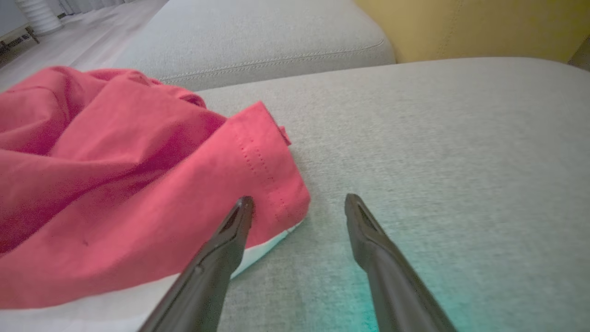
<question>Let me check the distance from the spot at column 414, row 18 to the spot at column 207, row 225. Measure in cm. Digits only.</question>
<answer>47.7</answer>
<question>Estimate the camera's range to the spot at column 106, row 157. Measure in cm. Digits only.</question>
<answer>10.2</answer>
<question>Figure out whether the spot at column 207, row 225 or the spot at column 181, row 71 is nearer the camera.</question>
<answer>spot at column 207, row 225</answer>
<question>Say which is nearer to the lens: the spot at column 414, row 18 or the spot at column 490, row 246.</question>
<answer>spot at column 490, row 246</answer>
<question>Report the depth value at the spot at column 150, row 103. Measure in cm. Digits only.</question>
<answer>10.8</answer>
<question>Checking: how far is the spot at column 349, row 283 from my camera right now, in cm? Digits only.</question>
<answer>10.2</answer>
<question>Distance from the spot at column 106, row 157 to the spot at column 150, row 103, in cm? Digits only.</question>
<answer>3.2</answer>
